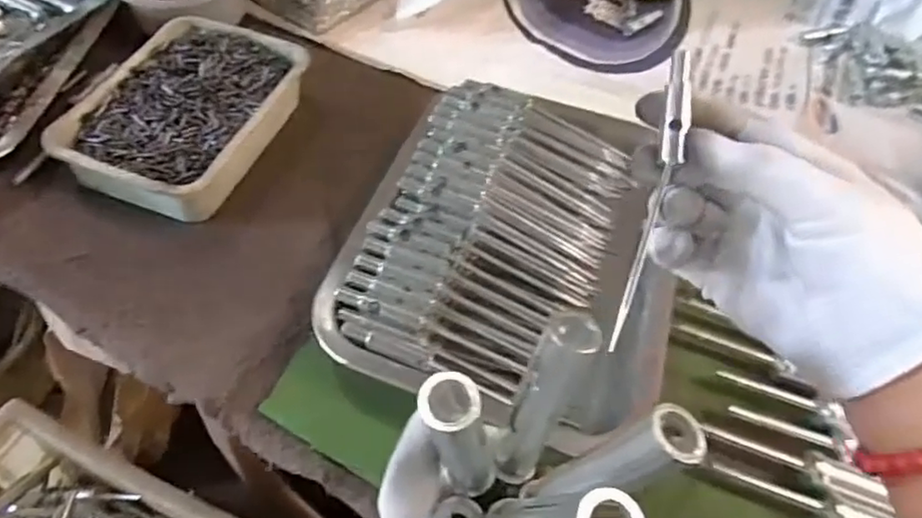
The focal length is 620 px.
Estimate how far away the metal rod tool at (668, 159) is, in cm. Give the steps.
Edge pixels: (682, 46), (615, 350)
Actual size parallel to the image plane ≈ 13.3 cm
Apparent size = sqrt((682 - 615)^2 + (350 - 46)^2) = 311 px
Depth = focal length * actual size / apparent size = 620 * 13.3 / 311 = 26.5 cm
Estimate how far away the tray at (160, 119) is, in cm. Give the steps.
Edge pixels: (243, 28), (111, 197)
Actual size parallel to the image plane ≈ 16.2 cm
Apparent size = sqrt((243 - 111)^2 + (197 - 28)^2) = 214 px
Depth = focal length * actual size / apparent size = 620 * 16.2 / 214 = 46.9 cm
